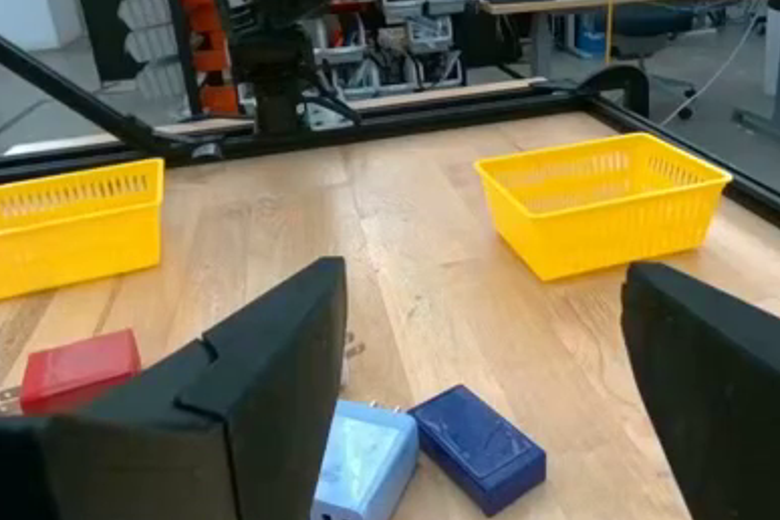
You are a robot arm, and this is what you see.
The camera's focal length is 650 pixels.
Prompt: Is the dark blue block at 484,452 located left or right of the gripper in the camera view?
Response: right

Prompt: As seen in the picture, which way should the gripper move horizontally to close the gap between itself and the light blue multi-port charger?
Response: left

